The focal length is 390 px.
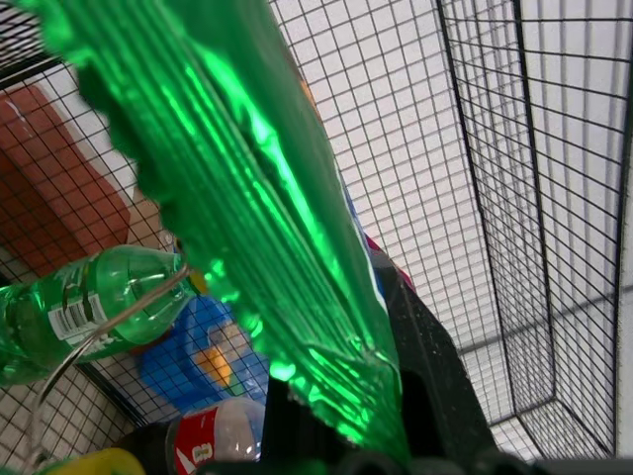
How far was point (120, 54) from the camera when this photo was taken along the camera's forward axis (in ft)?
0.149

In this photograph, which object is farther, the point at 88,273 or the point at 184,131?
the point at 88,273

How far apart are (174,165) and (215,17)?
0.021 metres

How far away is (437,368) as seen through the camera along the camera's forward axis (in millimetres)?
67

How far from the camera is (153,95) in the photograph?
0.050m

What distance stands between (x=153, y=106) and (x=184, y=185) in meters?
0.011

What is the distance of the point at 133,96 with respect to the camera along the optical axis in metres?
0.050

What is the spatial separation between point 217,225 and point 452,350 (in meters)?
0.049

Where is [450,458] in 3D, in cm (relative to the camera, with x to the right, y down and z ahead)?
(2.1, 3.5, 6.1)

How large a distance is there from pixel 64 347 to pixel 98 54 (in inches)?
7.73

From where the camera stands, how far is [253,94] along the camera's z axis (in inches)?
2.02

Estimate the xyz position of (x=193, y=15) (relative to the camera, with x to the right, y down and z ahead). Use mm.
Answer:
(-14, -26, 45)

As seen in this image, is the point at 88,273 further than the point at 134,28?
Yes

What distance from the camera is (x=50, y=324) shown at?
191 mm

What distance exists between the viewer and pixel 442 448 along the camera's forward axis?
0.202 ft

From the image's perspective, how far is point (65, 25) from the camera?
0.043 meters

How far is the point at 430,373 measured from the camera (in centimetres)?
6.5

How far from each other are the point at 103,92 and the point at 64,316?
0.594ft

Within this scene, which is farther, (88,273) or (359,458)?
(88,273)

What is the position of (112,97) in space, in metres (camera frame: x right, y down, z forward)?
(-0.027, -0.018, 0.050)
